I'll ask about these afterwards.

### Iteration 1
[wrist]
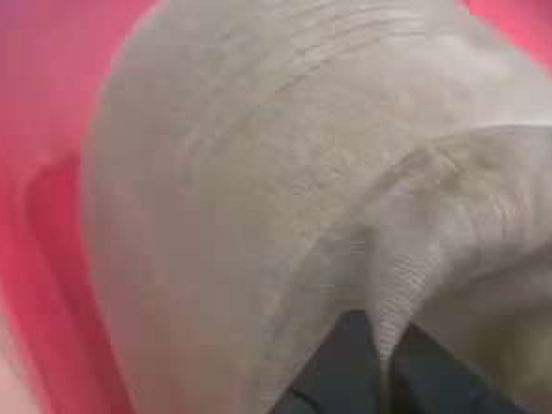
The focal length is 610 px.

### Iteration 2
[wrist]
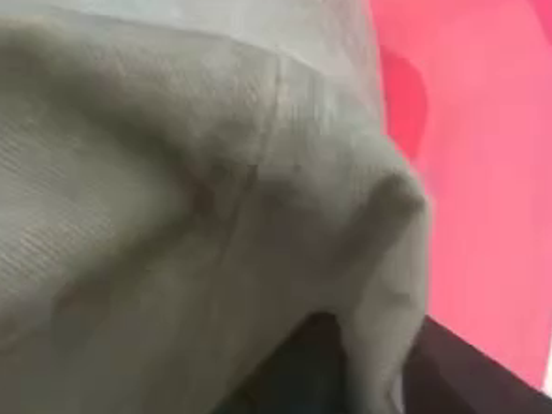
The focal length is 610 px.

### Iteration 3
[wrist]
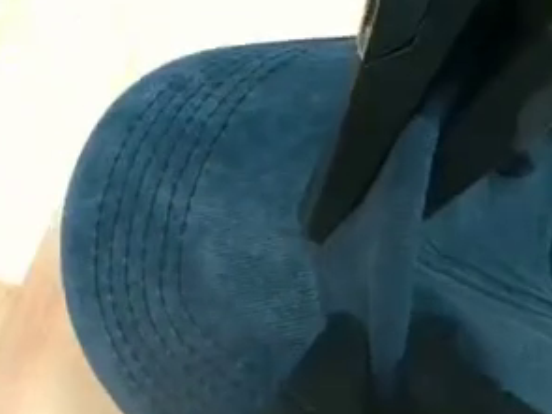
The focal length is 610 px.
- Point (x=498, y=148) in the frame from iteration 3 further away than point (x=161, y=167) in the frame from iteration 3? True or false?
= false
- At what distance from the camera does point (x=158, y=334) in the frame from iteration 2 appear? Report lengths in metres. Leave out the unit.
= 0.103
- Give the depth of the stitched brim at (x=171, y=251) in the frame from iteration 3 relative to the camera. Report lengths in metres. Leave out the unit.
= 0.129
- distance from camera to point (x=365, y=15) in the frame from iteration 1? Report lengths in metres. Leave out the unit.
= 0.129
